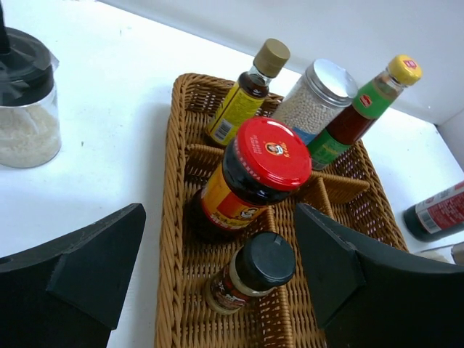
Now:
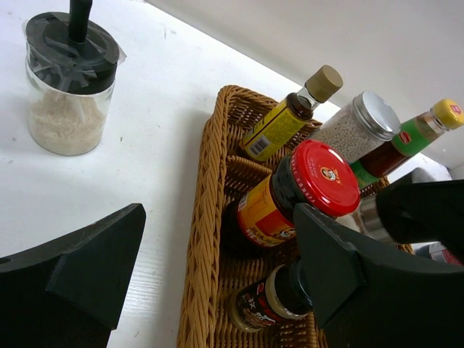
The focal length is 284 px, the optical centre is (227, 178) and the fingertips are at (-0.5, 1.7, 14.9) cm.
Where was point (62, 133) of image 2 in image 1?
[15, 146]
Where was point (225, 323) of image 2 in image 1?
[202, 309]
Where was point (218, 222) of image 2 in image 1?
[180, 212]
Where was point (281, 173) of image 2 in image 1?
[228, 155]
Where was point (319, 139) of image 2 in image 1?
[280, 115]
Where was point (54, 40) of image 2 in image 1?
out of view
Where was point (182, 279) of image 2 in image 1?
[156, 272]
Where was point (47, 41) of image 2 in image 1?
out of view
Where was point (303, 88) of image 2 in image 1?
[253, 66]
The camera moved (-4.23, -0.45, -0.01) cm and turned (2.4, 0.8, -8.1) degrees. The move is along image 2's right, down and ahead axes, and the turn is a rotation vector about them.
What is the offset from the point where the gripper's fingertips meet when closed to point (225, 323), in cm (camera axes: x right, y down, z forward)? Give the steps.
Match in image 1: (202, 309)
Lens distortion: small
With the camera's turn undone = (202, 309) rotated by (-2.4, -0.8, 8.1) degrees = (178, 319)
Shift in x = 178 - 225 = -47 px
Pixels from centre = 178 - 227 = -49 px
Depth = (focal length · move right - pixels from centre · move ahead) / shift = (284 · (-4.23) - (-49) · (-0.01)) / (-47) = (-1201.32 - 0.49) / (-47) = -1201.81 / (-47) = 25.6 cm
Right of the camera ≈ -0.1 cm
Down from the camera ≈ 13.3 cm
From the fingertips = (right, down, depth) - fingertips = (-0.1, 13.3, 25.6) - (-0.5, 1.7, 14.9) = (0.4, 11.6, 10.7) cm
Would closing now pinch that exact spot? no
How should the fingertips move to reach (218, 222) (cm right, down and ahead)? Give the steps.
Match in image 1: (180, 212)
Lens distortion: small
With the camera's turn undone = (180, 212) rotated by (-2.4, -0.8, 8.1) degrees = (170, 217)
Shift in x = 170 - 218 = -48 px
Pixels from centre = 170 - 227 = -57 px
Depth = (focal length · move right - pixels from centre · move ahead) / shift = (284 · (-4.23) - (-57) · (-0.01)) / (-48) = (-1201.32 - 0.57) / (-48) = -1201.89 / (-48) = 25.0 cm
Right of the camera = (x - centre x) · depth / focal length = (218 - 227) · 25.0 / 284 = -0.8 cm
Down from the camera = (y - centre y) · depth / focal length = (222 - 178) · 25.0 / 284 = 3.9 cm
From the fingertips = (right, down, depth) - fingertips = (-0.8, 3.9, 25.0) - (-0.5, 1.7, 14.9) = (-0.3, 2.2, 10.1) cm
Would closing now pinch that exact spot? no
